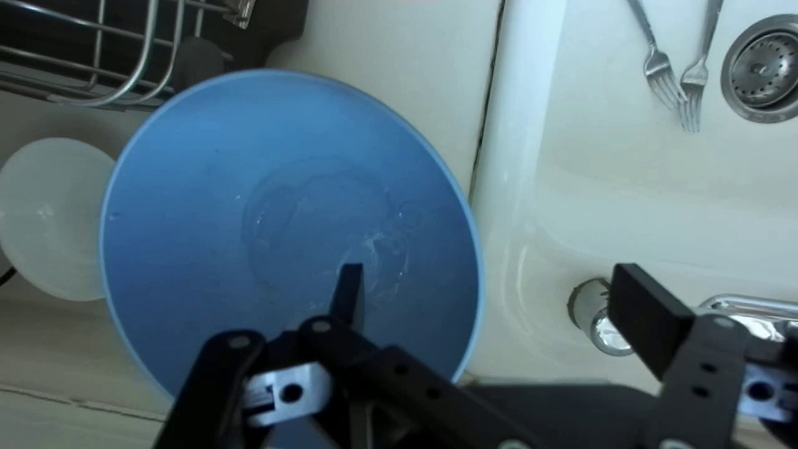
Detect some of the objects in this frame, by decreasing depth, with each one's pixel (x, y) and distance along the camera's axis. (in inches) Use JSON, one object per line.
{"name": "white sink", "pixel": [582, 171], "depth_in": 20.7}
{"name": "metal sink strainer", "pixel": [759, 78], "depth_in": 20.2}
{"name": "metal fork", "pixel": [658, 72], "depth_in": 20.0}
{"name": "metal fork", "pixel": [694, 78], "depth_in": 20.0}
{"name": "white bowl", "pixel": [52, 189], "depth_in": 15.5}
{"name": "chrome faucet", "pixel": [765, 318], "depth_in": 14.0}
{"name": "metal dish rack", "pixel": [47, 77], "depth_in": 13.6}

